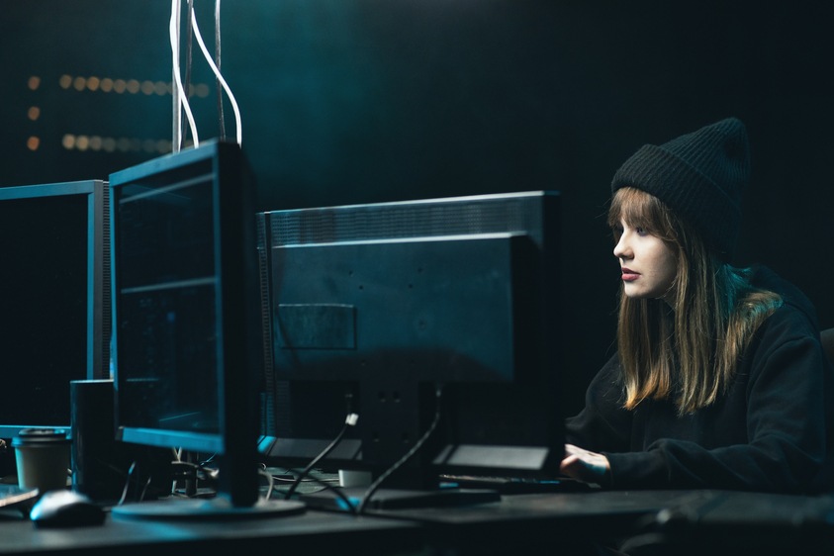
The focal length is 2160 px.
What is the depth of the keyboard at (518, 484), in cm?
311.1
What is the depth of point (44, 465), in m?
3.040
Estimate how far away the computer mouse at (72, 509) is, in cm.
267.0
